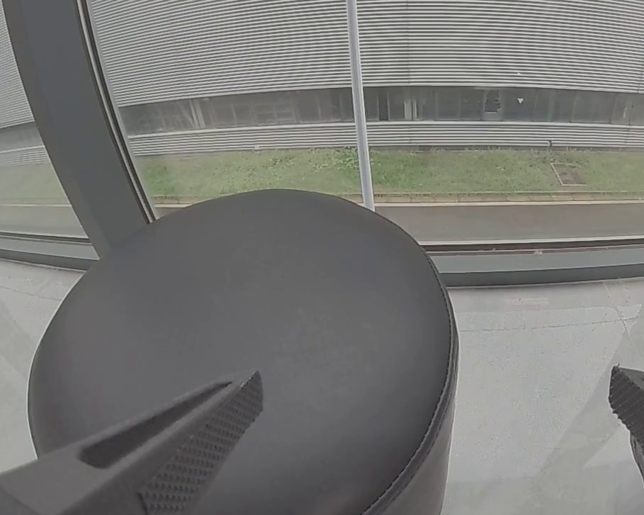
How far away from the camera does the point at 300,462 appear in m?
0.175

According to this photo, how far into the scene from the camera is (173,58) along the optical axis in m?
0.678

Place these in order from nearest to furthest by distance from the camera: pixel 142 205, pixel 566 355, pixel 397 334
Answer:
pixel 397 334 < pixel 566 355 < pixel 142 205

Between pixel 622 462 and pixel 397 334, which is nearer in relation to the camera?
pixel 397 334

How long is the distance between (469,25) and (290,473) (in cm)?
65.1

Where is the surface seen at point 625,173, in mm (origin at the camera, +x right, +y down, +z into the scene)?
(650, -164, 597)

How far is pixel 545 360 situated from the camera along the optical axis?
0.619 meters

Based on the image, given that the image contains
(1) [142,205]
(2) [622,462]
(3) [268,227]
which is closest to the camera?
(3) [268,227]

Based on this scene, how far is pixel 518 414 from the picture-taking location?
1.837ft

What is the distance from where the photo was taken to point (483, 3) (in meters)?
0.473

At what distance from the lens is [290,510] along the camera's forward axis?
16.2 centimetres

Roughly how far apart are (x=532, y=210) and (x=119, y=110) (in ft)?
3.180

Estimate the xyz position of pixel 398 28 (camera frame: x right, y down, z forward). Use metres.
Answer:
(0.115, -0.392, 0.545)

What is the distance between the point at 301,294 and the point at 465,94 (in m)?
0.534

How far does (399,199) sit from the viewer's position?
784 mm

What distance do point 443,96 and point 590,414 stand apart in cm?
64.8

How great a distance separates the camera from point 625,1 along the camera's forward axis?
1.248 feet

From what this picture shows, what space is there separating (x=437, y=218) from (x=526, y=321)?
0.988ft

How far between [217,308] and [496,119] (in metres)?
0.603

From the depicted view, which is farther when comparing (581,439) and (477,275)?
(477,275)

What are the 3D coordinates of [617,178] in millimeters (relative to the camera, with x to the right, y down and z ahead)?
(633, -156, 610)

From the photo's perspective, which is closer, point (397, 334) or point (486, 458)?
point (397, 334)

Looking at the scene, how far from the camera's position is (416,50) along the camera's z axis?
563mm
